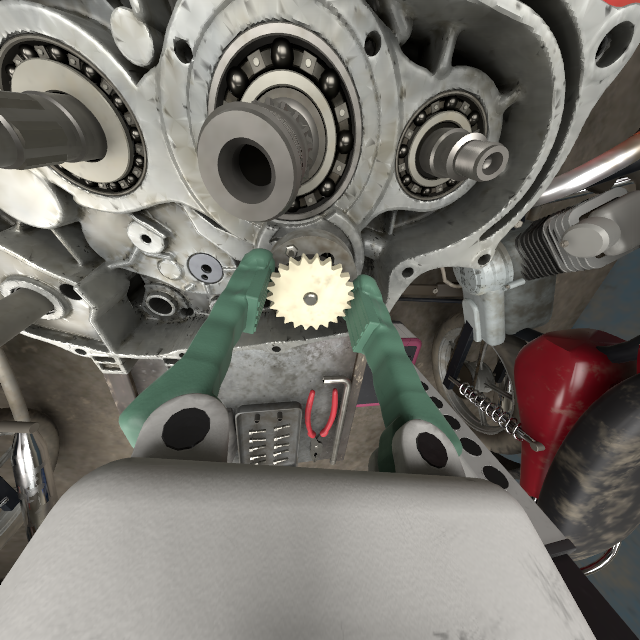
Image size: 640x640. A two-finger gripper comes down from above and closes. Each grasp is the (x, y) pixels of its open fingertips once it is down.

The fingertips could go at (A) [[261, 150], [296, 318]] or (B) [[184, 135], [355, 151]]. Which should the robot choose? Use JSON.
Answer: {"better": "B", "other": "finger_hits_object"}

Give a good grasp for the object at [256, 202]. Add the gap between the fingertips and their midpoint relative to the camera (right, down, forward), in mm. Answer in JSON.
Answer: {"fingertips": [[209, 59], [313, 220]], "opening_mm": 42, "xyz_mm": [-14, -47, 64]}

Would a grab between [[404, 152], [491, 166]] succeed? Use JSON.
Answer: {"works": true}

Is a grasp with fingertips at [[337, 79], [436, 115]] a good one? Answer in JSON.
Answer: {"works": false, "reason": "misses"}

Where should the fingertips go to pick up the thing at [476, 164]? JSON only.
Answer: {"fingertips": [[430, 200], [475, 95]]}

